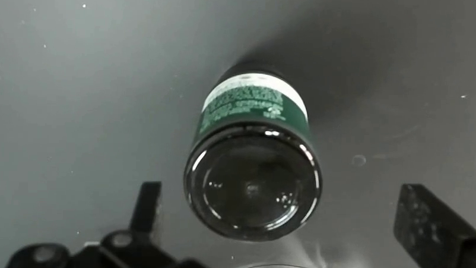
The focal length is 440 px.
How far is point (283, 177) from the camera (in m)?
0.19
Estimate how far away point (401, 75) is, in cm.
28.9
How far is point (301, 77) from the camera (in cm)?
29.7
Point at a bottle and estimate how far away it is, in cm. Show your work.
Location: (253, 179)
Edges: (195, 136), (320, 173)
Apparent size = √((320 − 195)² + (173 − 136)²) = 130 px
True size ≈ 5.7 cm
Distance from the camera = focal length × true size / apparent size = 440 × 5.7 / 130 = 19.3 cm
